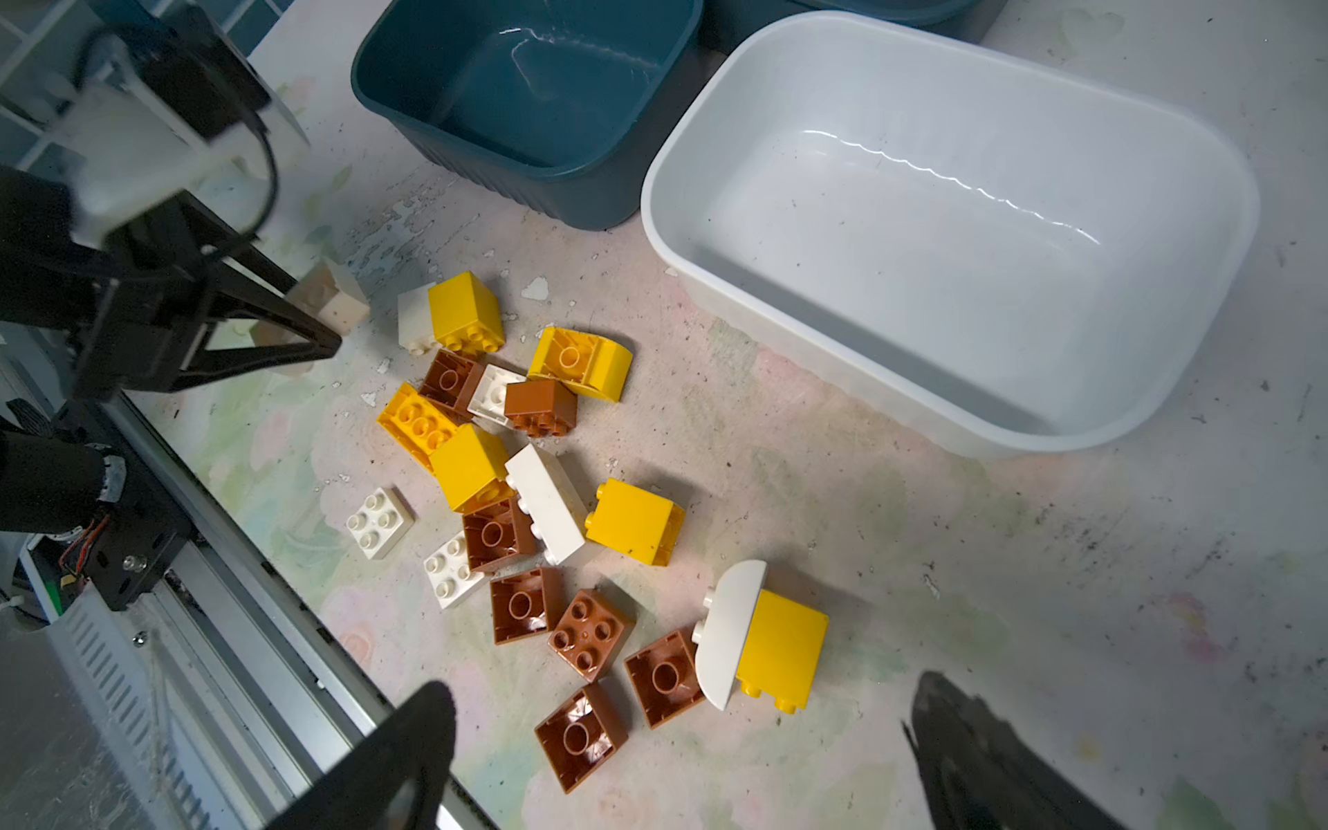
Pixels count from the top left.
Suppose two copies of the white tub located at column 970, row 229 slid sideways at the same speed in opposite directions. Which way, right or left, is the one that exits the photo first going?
right
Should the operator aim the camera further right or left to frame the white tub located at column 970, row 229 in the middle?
right
